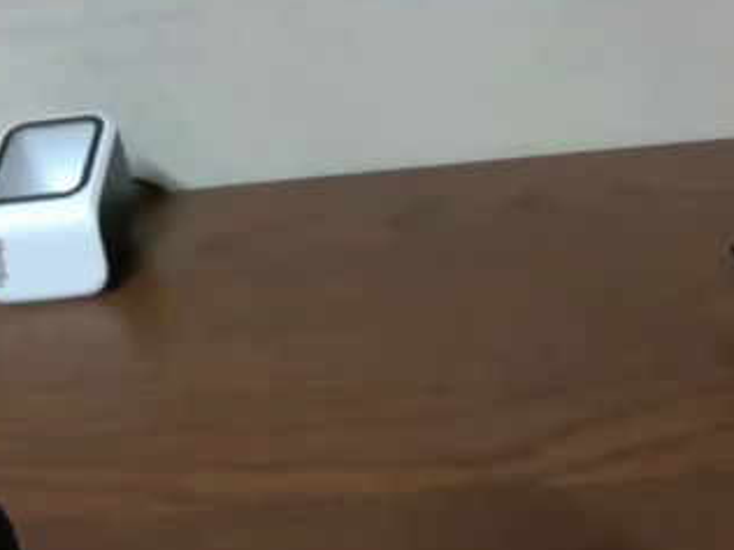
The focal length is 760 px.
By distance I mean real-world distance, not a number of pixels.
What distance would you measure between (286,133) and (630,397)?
0.35m

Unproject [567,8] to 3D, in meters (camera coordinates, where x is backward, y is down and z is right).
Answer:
(-0.542, -0.193, 0.145)

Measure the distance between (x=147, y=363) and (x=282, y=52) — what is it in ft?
0.88

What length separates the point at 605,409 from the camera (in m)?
0.35

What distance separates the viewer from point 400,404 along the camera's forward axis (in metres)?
0.37

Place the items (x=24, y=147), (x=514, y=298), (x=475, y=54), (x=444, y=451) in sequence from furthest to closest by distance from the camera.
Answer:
(x=475, y=54) → (x=24, y=147) → (x=514, y=298) → (x=444, y=451)

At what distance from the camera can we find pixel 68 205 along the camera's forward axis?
0.46 meters

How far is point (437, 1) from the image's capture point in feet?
1.78

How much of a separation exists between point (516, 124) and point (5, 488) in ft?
1.41

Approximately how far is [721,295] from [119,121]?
45.2 centimetres

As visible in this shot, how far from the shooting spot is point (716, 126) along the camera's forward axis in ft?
1.91

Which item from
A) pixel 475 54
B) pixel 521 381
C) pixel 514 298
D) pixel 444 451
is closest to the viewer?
pixel 444 451

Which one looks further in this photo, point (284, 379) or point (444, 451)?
point (284, 379)

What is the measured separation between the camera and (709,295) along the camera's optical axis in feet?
1.39

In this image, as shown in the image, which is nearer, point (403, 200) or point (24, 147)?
point (24, 147)

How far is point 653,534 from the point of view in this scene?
291 millimetres

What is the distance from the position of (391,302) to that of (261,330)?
7.8 centimetres

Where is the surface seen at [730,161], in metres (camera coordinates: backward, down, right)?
(-0.568, -0.086, 0.276)

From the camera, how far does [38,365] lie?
43.0 centimetres

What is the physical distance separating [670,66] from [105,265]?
16.89 inches

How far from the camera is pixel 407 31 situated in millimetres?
555

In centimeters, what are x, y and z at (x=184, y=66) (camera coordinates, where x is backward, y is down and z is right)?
(-57.3, -15.9, -13.8)

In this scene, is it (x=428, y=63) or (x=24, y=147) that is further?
(x=428, y=63)
